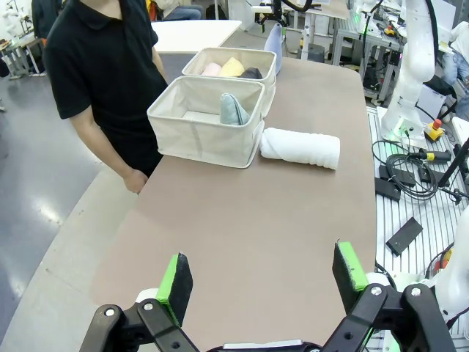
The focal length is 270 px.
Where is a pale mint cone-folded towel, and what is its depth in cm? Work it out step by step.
Location: (233, 110)
Edge pixels: (235, 97), (235, 125)
Apparent size = 125 - 97 = 28 px
True size ≈ 6.7 cm
Depth = focal length * true size / apparent size = 270 * 6.7 / 28 = 64.6 cm
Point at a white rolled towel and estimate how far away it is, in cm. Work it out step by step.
Location: (300, 147)
Edge pixels: (261, 140), (339, 153)
Apparent size = sqrt((339 - 261)^2 + (153 - 140)^2) = 79 px
True size ≈ 20.8 cm
Depth = focal length * true size / apparent size = 270 * 20.8 / 79 = 71.1 cm
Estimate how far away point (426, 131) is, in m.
0.959
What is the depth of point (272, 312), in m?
0.471
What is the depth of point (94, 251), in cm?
147.7
